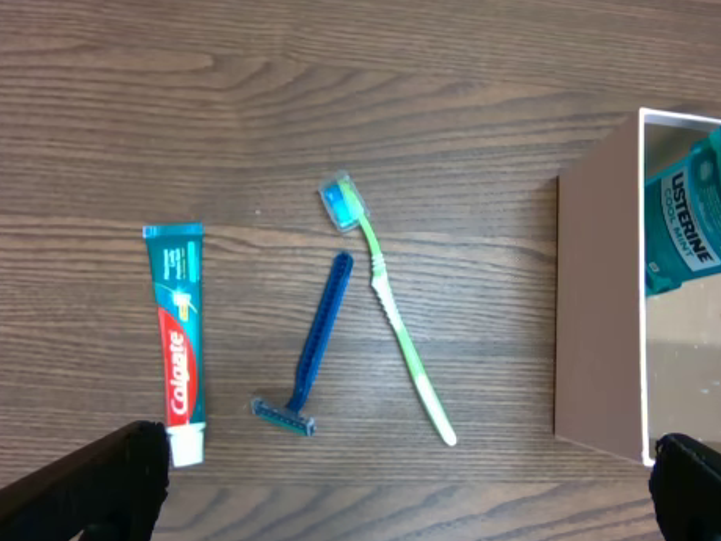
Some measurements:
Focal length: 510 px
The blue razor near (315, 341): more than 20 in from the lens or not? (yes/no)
No.
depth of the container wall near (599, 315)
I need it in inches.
11.1 in.
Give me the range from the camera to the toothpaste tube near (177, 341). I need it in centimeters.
30.7 cm.
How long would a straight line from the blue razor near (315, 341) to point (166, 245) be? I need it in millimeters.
109 mm.
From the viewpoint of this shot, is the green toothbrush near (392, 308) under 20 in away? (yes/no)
Yes.
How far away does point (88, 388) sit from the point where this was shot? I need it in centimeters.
31.8 cm.
